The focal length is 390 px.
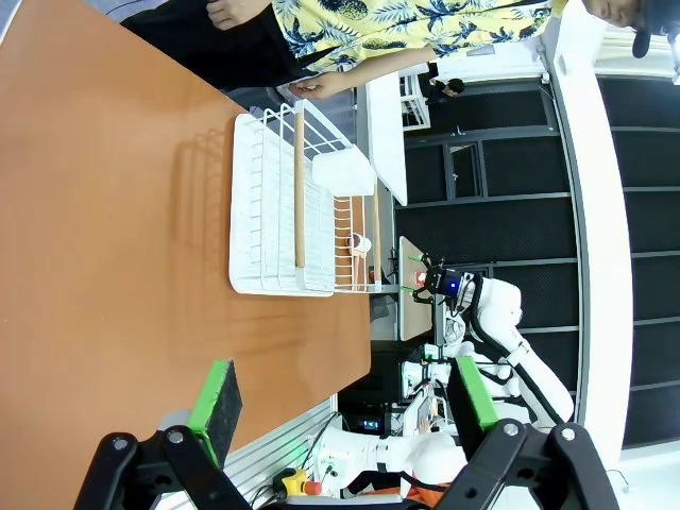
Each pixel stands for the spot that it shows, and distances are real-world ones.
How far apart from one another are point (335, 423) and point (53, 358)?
1.01m

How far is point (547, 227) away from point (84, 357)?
13.236 ft

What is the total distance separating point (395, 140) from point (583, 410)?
3.24m

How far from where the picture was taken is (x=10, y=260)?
0.26m

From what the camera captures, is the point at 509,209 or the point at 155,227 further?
the point at 509,209

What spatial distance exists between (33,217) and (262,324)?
449 millimetres

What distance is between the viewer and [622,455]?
2856mm

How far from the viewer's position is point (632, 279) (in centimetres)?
306.2

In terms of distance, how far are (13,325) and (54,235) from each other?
102 mm

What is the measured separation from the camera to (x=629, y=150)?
3.14 metres

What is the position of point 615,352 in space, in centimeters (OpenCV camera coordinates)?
(267.3, 88.6, 298.6)

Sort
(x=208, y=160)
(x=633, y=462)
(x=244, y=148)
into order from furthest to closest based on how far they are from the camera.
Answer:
(x=633, y=462) → (x=244, y=148) → (x=208, y=160)

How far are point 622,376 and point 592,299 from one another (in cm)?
86.8

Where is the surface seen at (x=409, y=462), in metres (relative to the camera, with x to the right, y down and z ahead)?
(0.197, 0.569, 0.972)

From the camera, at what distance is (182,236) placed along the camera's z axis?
1.641ft

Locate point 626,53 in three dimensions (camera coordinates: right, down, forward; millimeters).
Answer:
(3159, -2282, 2936)

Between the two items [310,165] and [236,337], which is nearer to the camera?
[236,337]

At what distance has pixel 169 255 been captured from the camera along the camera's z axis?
0.47m

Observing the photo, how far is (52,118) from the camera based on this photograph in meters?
0.30

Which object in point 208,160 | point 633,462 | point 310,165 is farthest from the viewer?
point 633,462

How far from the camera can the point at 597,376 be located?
3.03 metres

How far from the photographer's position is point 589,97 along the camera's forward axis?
3.25 meters

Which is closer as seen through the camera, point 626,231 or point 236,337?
point 236,337
